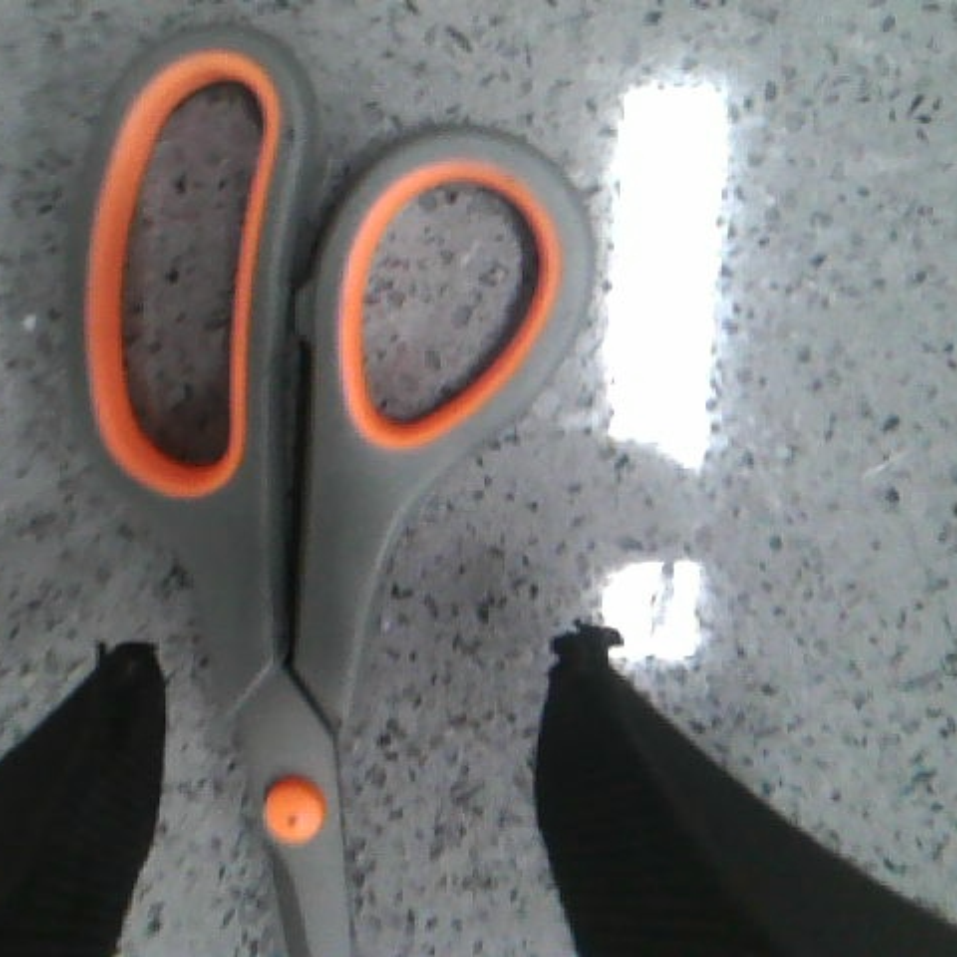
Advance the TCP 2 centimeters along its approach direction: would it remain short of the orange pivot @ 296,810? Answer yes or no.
yes
